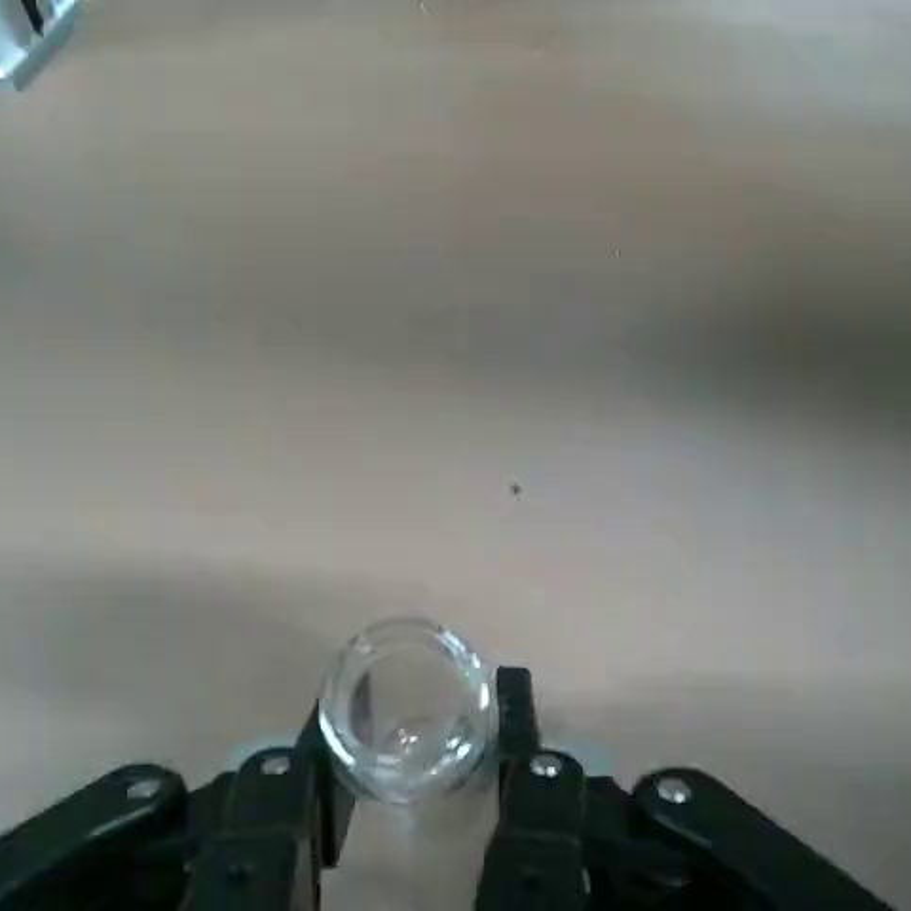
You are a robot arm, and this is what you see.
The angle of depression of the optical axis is 56 deg.
